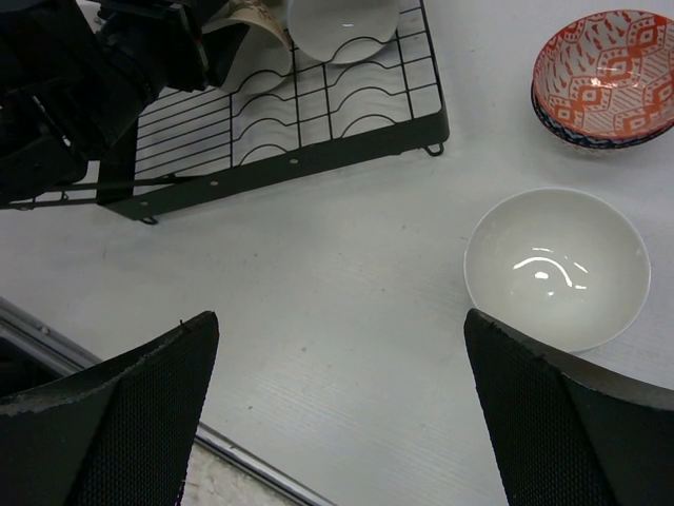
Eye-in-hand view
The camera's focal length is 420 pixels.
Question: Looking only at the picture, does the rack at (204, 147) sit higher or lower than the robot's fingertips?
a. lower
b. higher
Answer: b

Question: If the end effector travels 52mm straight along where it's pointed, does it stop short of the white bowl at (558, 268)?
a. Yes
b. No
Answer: a

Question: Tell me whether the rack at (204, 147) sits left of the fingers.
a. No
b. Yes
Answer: b

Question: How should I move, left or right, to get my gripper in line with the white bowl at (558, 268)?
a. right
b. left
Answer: a

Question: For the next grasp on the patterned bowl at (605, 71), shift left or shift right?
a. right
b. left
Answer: a

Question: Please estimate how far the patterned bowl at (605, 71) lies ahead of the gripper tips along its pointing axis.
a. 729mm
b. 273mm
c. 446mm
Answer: b

